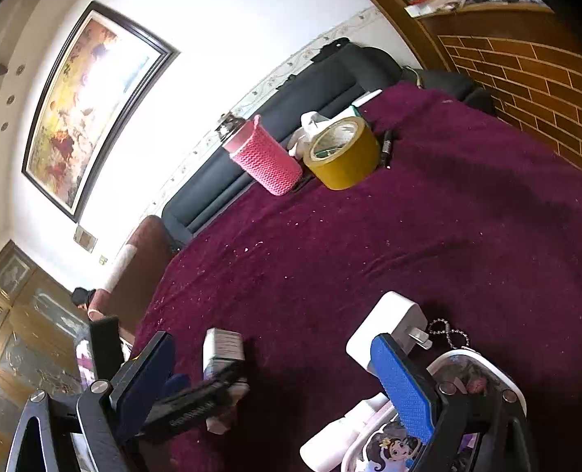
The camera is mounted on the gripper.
Say which is more distant from the camera: point (251,426) or point (101,356). Tell me briefly. Point (251,426), by depth.
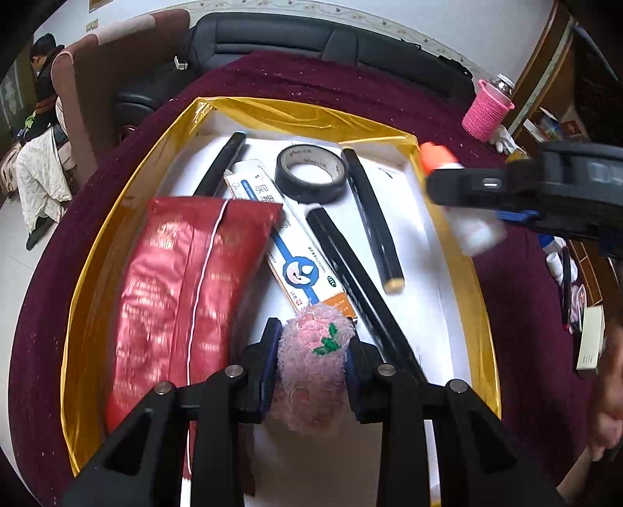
Say which is more distant from the camera: point (474,286) or point (433,171). Tell me briefly. Point (474,286), by depth.
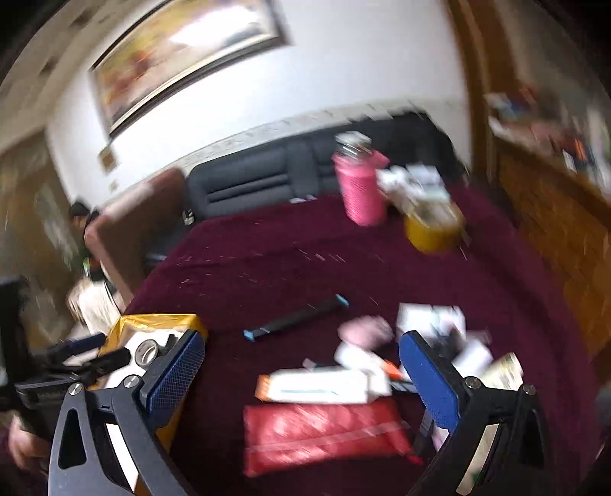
Say which is more distant from the camera: point (406,76) or point (135,353). Tell me briefly. Point (406,76), by depth.
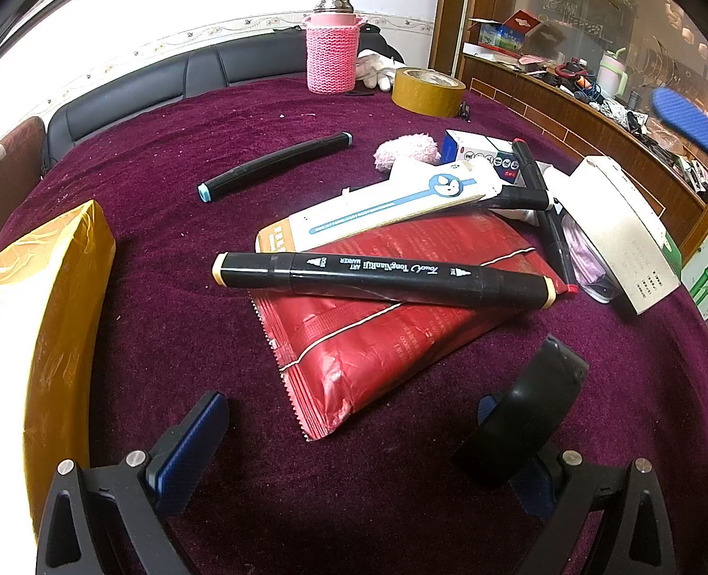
Say which is more distant from the camera: point (366,76) or point (330,372). Tell me briefly. Point (366,76), by depth.
